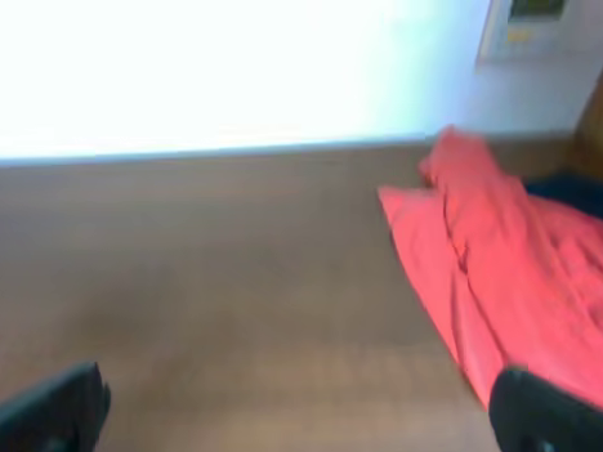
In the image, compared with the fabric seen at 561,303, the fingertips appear lower.
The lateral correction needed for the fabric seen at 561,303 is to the right.
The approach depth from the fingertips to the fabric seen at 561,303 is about 29 centimetres.
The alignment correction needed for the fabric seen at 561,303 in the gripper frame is 27 centimetres right and 18 centimetres down.
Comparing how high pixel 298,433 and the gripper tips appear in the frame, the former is lower.
